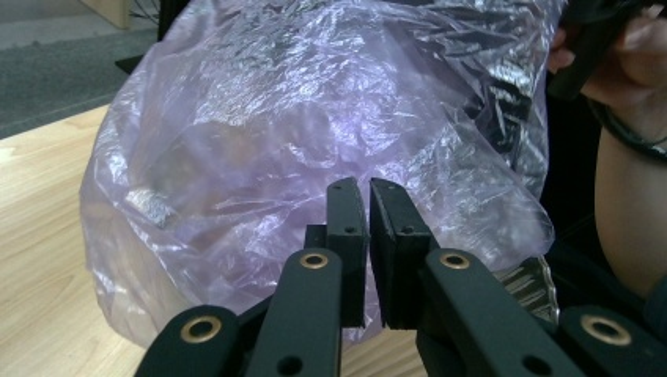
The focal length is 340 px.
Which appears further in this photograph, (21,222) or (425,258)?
(21,222)

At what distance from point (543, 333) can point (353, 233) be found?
40mm

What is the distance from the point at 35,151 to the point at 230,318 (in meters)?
0.462

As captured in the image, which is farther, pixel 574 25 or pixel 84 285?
pixel 84 285

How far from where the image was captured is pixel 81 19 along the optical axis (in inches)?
64.55

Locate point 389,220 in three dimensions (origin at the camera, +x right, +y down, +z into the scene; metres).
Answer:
(0.013, 0.008, 0.082)

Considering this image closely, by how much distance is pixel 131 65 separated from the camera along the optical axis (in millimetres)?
1542

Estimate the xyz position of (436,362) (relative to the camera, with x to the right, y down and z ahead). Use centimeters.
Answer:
(2.1, 3.5, 6.8)

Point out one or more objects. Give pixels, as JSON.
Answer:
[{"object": "film", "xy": [299, 118]}]

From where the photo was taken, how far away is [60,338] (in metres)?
0.283

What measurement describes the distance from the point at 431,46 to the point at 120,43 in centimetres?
192.6

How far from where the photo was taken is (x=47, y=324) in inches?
11.24

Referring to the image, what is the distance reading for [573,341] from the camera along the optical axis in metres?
0.051

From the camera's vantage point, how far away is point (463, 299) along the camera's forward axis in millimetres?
58

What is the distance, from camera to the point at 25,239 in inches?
12.65

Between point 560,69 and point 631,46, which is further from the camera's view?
point 560,69

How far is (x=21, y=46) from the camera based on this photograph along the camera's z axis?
1371 mm

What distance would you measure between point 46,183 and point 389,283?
1.415 feet
